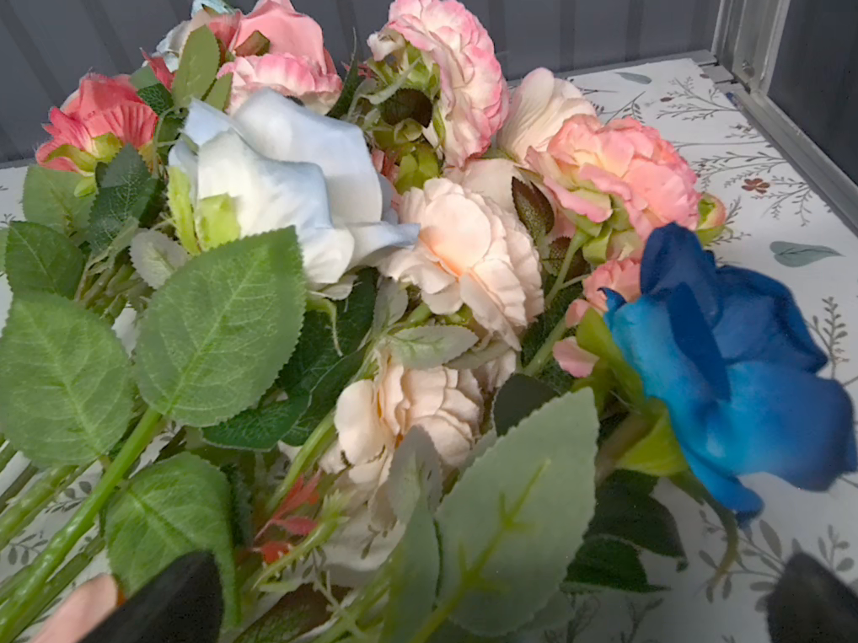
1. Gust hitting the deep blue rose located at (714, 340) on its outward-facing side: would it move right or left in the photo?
left
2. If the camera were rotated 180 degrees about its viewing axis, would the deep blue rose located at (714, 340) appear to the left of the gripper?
yes
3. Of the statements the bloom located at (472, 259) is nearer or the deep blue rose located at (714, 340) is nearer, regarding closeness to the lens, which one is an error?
the bloom is nearer
